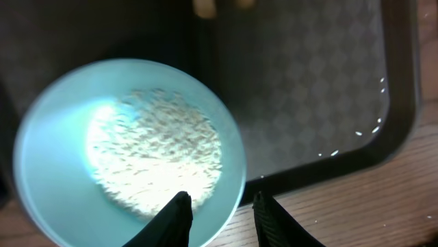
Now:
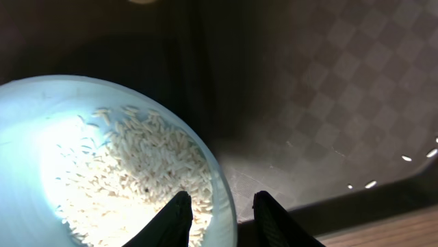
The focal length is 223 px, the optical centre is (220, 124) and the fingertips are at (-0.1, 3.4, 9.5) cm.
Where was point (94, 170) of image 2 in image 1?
[127, 139]
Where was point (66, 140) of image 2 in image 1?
[104, 116]
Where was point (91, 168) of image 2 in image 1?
[125, 137]
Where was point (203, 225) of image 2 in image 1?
[214, 179]
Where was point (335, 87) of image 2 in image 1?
[309, 80]
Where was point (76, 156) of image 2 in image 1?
[113, 128]
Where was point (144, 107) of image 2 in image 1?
[170, 90]
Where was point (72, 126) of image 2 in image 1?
[108, 105]
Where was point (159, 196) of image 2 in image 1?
[182, 157]
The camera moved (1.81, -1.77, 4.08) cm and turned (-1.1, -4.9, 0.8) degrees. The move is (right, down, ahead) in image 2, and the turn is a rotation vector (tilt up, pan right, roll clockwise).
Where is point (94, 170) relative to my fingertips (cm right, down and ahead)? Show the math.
Same point in image 1: (127, 139)
Lens distortion: small
Without the rotation = (127, 139) rotated by (1.1, 4.9, -0.8) degrees = (149, 135)
Parallax in x = 149 − 94 = 55 px
Pixels from centre = 149 − 220 = -71 px
Depth = (focal length × move right − pixels from centre × move ahead) / parallax = (223 × 1.81 − (-71) × 4.08) / 55 = (403.63 − (-289.68)) / 55 = 693.31 / 55 = 12.6 cm
Right of the camera = (x − centre x) × depth / focal length = (94 − 220) × 12.6 / 223 = -7.1 cm
Down from the camera = (y − centre y) × depth / focal length = (170 − 124) × 12.6 / 223 = 2.6 cm
From the fingertips = (right, down, depth) − fingertips = (-7.1, 2.6, 12.6) − (-0.1, 3.4, 9.5) = (-7.0, -0.8, 3.1) cm
If I closed now, would that point be between the fingertips? no
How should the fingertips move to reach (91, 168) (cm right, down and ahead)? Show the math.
Same point in image 1: (125, 137)
Lens distortion: small
Without the rotation = (125, 137) rotated by (1.1, 4.9, -0.8) degrees = (147, 134)
Parallax in x = 147 − 91 = 56 px
Pixels from centre = 147 − 220 = -73 px
Depth = (focal length × move right − pixels from centre × move ahead) / parallax = (223 × 1.81 − (-73) × 4.08) / 56 = (403.63 − (-297.84)) / 56 = 701.47 / 56 = 12.5 cm
Right of the camera = (x − centre x) × depth / focal length = (91 − 220) × 12.5 / 223 = -7.2 cm
Down from the camera = (y − centre y) × depth / focal length = (168 − 124) × 12.5 / 223 = 2.5 cm
From the fingertips = (right, down, depth) − fingertips = (-7.2, 2.5, 12.5) − (-0.1, 3.4, 9.5) = (-7.1, -0.9, 3.0) cm
If I closed now, would that point be between the fingertips? no
